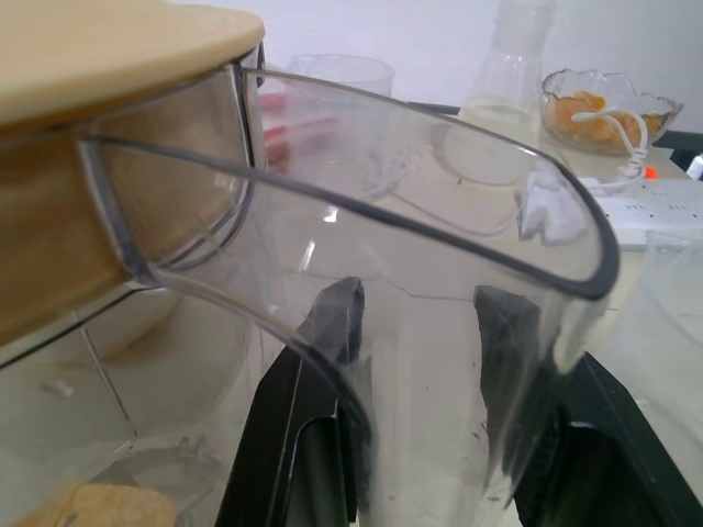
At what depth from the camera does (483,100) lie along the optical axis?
43.1 cm

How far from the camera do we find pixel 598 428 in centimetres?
6.1

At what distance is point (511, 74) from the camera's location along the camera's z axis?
1.378 feet

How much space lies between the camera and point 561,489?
65 millimetres

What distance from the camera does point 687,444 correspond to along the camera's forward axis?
0.218 metres

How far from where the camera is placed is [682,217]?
39.3 centimetres

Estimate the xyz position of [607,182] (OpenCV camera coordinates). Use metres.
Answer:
(0.259, -0.079, 0.427)

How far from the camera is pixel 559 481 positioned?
2.57 inches

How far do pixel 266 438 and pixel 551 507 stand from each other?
46 millimetres

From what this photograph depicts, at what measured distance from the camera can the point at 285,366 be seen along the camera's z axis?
71mm

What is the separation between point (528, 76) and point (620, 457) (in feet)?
1.473

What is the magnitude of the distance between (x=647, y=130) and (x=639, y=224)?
0.637 feet

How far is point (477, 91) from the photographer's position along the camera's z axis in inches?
16.95

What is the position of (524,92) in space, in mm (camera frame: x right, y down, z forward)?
(181, -174, 440)

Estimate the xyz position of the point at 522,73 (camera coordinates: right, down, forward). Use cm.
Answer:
(17.1, -18.6, 42.1)

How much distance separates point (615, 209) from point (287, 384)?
407 millimetres
